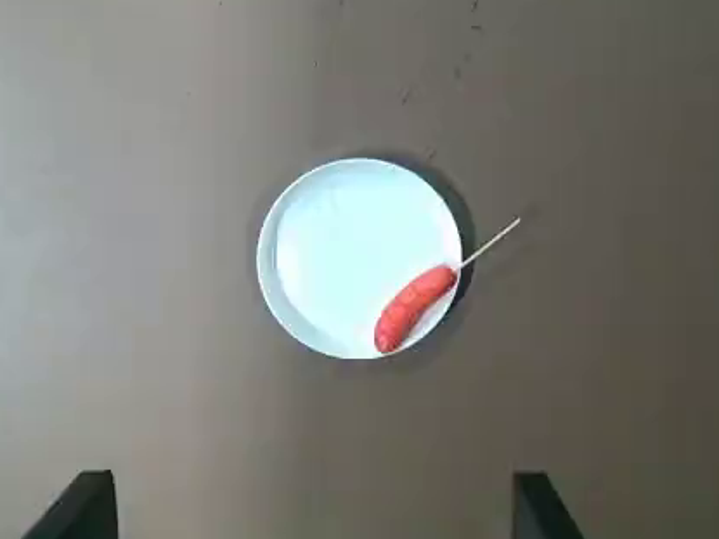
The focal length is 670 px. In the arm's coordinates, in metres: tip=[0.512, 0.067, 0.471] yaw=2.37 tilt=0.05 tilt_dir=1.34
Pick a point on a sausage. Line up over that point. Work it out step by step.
Sausage: pixel (432, 285)
Going straight down, the gripper lands at: (334, 223)
Error right in the image ≈ 0.086 m
Error up in the image ≈ -0.052 m
Image right, in the arm's axes = (cos(yaw), sin(yaw)) = (cos(2.37), sin(2.37)) = (-0.717, 0.697)
Image up, in the arm's axes = (-sin(yaw), cos(yaw)) = (-0.697, -0.717)
Move = error right × image right + error up × image up = 0.086 × (-0.717, 0.697) + (-0.052) × (-0.697, -0.717) = (-0.025, 0.097) m
New position = tip + move = (0.512, 0.067) + (-0.025, 0.097) = (0.487, 0.164) m
Length of the move = √((-0.025)² + 0.097²) = 0.100 m
Lined up before the move (within 0.02 m)? 0.100 ≥ 0.02, so no
